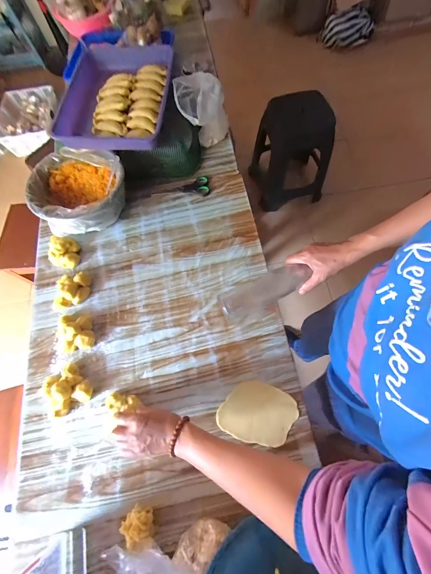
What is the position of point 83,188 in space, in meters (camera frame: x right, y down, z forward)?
(-0.350, -0.262, 0.688)

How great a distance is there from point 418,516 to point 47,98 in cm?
262.7

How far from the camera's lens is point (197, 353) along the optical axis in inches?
22.62

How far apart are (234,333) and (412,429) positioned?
0.40 metres

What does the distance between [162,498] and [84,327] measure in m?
0.37

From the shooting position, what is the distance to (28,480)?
1.651ft

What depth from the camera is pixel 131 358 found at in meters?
0.58

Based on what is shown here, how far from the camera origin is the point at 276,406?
20.57 inches

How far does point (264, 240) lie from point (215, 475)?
1399 mm

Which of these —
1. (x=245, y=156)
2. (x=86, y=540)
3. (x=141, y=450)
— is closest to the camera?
(x=141, y=450)

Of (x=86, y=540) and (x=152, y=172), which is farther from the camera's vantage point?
(x=152, y=172)

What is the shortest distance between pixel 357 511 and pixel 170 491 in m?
0.40

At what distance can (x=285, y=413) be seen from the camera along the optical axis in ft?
1.70

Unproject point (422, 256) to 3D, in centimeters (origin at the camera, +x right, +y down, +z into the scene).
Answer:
(20.1, -3.0, 25.1)

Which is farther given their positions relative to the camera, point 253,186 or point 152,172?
point 253,186

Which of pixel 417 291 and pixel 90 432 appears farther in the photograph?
pixel 90 432

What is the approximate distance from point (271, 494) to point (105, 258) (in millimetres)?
599

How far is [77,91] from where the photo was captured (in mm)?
690

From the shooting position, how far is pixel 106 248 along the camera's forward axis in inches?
27.00

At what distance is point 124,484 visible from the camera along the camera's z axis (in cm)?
49.3

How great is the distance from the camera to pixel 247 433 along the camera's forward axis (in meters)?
0.51

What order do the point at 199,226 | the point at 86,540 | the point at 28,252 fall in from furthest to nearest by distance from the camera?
1. the point at 28,252
2. the point at 199,226
3. the point at 86,540

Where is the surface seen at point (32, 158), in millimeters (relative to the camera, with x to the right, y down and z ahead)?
(-859, -604, 1220)
